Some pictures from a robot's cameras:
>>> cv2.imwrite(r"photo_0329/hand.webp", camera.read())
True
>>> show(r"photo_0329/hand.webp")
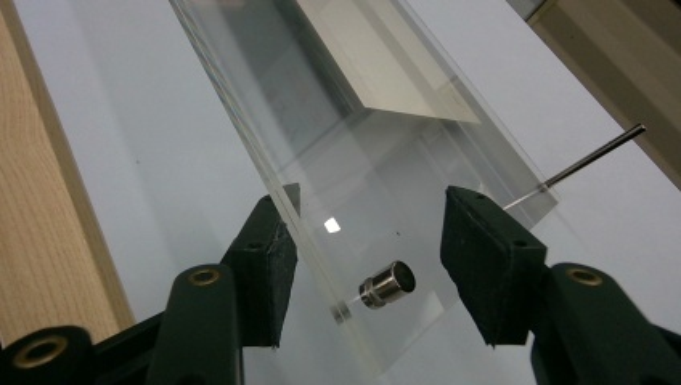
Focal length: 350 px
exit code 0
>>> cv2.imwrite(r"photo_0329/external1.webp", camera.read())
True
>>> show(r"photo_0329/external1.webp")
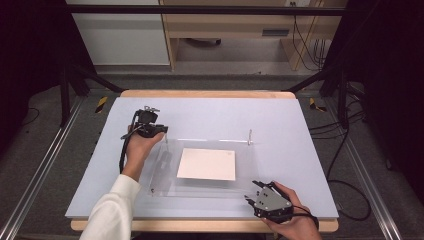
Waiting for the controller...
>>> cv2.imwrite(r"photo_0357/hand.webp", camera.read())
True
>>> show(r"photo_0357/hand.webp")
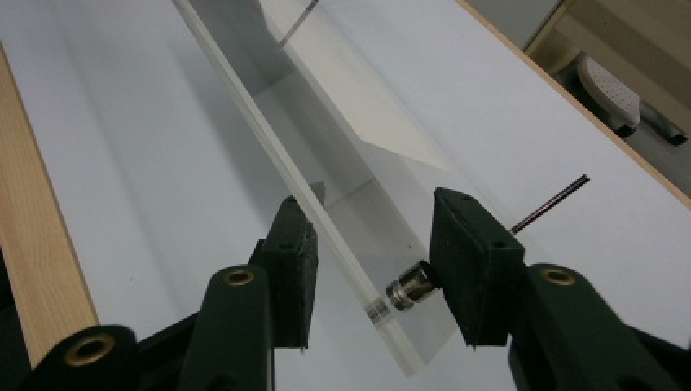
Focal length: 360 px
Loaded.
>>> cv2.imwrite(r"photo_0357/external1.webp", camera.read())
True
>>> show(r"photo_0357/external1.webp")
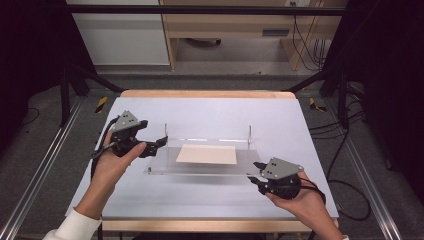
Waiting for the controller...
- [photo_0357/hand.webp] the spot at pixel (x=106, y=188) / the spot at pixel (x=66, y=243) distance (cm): 4
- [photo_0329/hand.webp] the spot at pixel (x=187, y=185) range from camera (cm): 14
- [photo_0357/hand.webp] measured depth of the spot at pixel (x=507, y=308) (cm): 7
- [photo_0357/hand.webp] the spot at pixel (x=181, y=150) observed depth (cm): 24
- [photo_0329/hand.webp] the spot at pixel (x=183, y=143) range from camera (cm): 15
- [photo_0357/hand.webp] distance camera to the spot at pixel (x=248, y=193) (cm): 24
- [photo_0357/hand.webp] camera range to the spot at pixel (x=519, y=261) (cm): 7
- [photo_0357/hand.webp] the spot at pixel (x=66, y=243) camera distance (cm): 21
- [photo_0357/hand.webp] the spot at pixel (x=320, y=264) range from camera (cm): 22
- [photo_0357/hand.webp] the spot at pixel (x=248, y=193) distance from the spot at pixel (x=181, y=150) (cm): 6
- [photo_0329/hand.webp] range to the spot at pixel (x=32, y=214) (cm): 13
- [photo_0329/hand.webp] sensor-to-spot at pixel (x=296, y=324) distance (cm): 13
